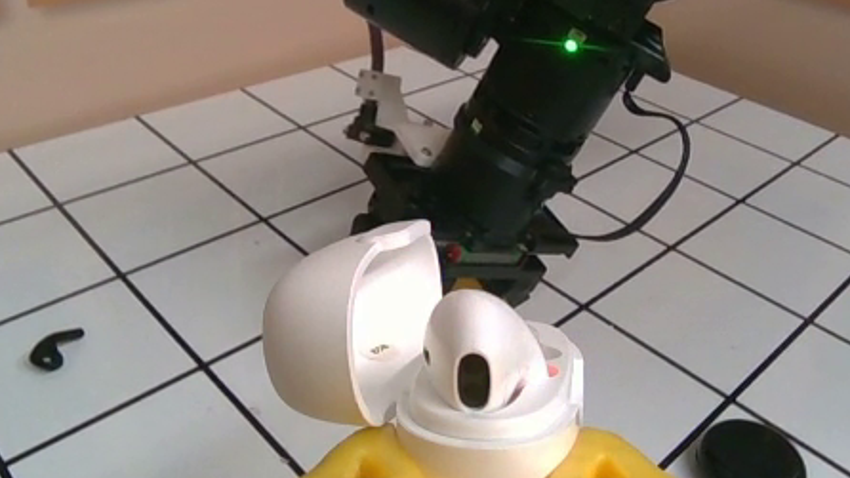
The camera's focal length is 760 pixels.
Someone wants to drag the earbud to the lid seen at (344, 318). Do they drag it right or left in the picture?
left

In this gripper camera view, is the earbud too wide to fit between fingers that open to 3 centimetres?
nope

